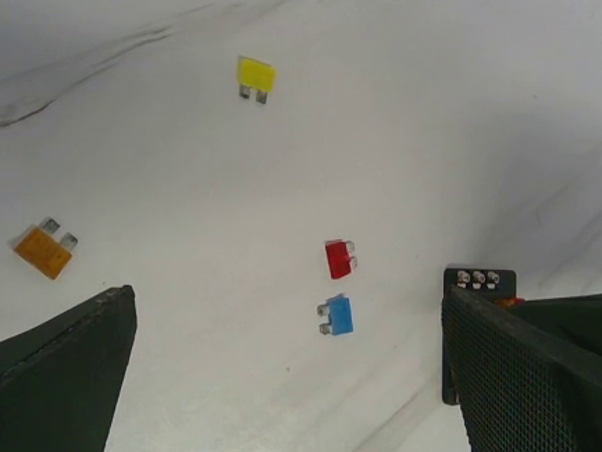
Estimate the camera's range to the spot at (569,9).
45.0 cm
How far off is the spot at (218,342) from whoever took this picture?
25.6 cm
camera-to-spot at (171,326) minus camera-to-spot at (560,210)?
-18.6 cm
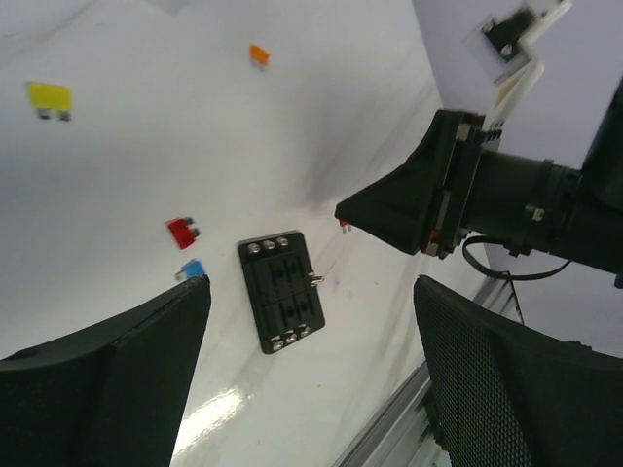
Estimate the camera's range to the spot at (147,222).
24.0 cm
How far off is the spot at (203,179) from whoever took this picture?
27.6 cm
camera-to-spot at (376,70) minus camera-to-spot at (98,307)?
29.0 cm
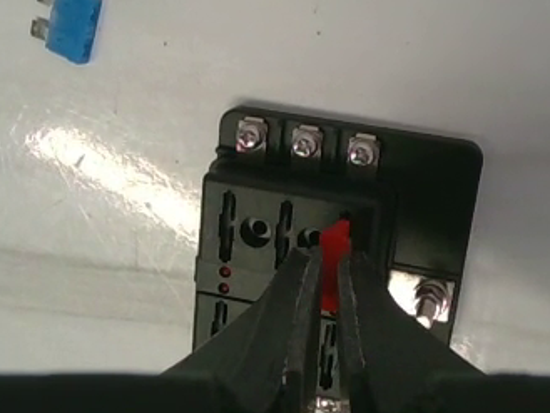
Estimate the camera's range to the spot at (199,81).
18.3 cm
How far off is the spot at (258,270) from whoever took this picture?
17.4 cm
